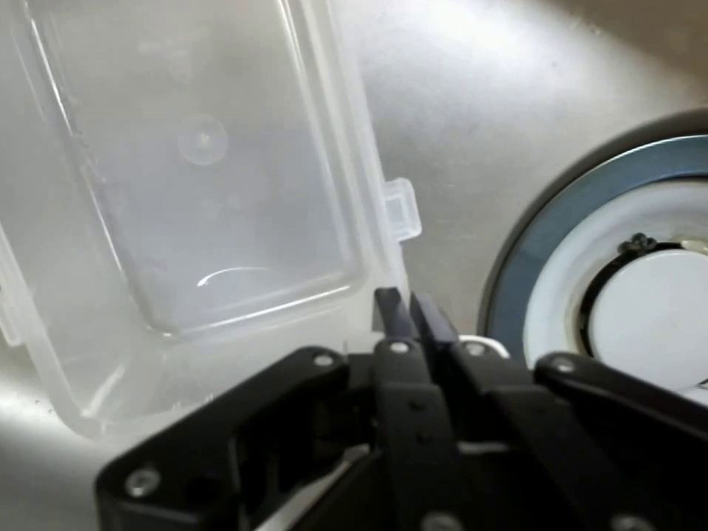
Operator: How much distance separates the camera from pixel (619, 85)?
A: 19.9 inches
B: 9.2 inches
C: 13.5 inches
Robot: B
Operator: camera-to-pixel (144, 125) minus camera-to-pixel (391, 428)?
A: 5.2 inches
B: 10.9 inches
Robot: A
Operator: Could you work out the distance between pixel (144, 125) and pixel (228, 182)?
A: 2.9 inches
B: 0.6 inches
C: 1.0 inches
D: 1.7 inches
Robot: D
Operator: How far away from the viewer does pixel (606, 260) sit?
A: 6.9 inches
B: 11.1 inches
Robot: B
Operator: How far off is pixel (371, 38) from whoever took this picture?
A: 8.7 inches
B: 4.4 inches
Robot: A
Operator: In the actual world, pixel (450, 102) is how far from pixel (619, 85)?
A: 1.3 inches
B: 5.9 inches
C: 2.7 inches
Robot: C
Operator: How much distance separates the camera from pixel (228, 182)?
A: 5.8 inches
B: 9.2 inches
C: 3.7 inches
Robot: B
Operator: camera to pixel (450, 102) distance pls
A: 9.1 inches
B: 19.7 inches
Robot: A
